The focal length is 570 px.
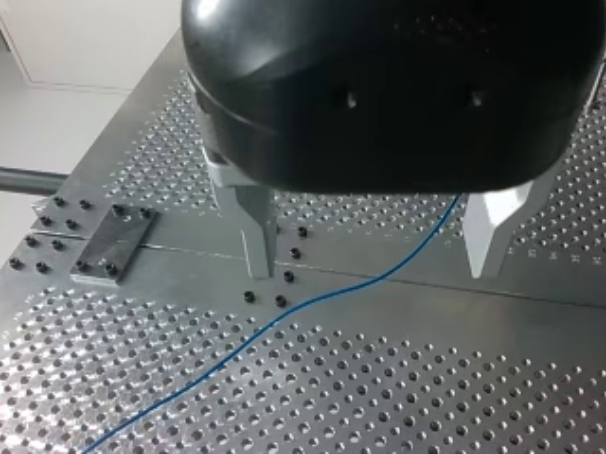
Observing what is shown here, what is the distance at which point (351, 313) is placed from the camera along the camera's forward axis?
1.693 feet

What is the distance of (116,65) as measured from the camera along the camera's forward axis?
76.09 inches

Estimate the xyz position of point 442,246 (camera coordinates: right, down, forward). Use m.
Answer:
(0.138, 0.020, 0.564)

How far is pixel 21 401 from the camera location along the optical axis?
1.571ft

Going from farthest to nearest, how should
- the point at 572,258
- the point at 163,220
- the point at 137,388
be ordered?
the point at 163,220, the point at 572,258, the point at 137,388

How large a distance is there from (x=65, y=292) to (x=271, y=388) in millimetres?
229

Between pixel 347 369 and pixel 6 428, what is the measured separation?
0.900 ft

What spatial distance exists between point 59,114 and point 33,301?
159.1 cm

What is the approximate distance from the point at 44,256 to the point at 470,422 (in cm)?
43.5

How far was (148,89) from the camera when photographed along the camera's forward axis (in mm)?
793

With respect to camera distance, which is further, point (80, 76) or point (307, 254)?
point (80, 76)

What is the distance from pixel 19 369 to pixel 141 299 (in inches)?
4.47

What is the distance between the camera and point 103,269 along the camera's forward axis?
1.857 feet

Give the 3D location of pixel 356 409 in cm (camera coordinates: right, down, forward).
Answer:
(4.3, 14.6, 45.3)

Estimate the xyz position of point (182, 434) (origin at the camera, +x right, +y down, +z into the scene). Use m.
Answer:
(-0.093, 0.161, 0.448)

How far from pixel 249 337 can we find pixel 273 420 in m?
0.082

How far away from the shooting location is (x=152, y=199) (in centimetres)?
64.1

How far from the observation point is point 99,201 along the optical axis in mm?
642

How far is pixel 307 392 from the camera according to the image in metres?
0.465

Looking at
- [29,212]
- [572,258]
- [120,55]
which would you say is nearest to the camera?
[572,258]

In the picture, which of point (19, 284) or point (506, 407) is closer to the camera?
point (506, 407)

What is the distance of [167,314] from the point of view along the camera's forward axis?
529mm

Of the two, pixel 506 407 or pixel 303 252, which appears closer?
pixel 506 407
